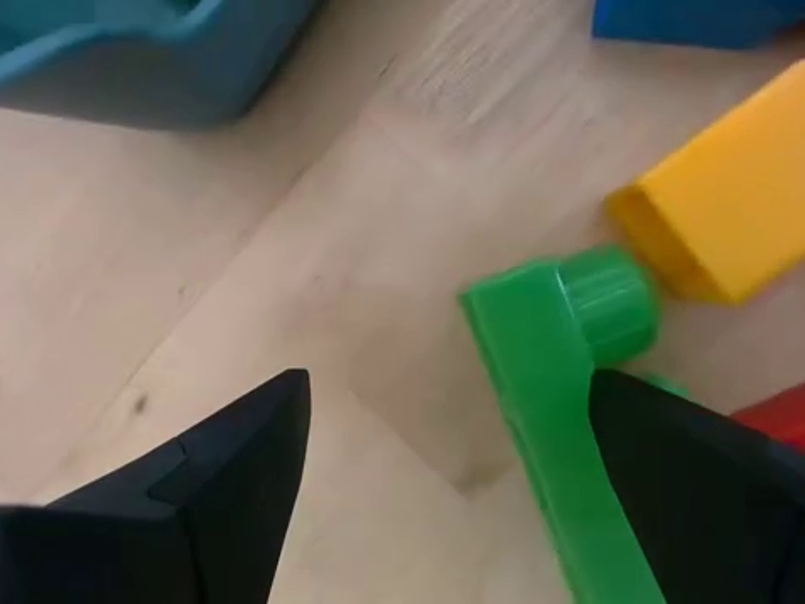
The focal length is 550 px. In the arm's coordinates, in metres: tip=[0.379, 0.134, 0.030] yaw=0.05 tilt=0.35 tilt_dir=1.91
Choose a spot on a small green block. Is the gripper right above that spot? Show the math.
Small green block: pixel (552, 361)
Where the gripper would land: (449, 376)
Error right in the image ≈ 0.021 m
Error up in the image ≈ 0.008 m
Image right, in the arm's axes = (cos(yaw), sin(yaw)) = (cos(0.05), sin(0.05)) = (0.999, 0.050)
Image up, in the arm's axes = (-sin(yaw), cos(yaw)) = (-0.050, 0.999)
Move = error right × image right + error up × image up = 0.021 × (0.999, 0.050) + 0.008 × (-0.050, 0.999) = (0.021, 0.009) m
New position = tip + move = (0.379, 0.134) + (0.021, 0.009) = (0.400, 0.143) m
Distance to move = √(0.021² + 0.009²) = 0.023 m
Lined up (within 0.02 m)? 0.023 ≥ 0.02, so no
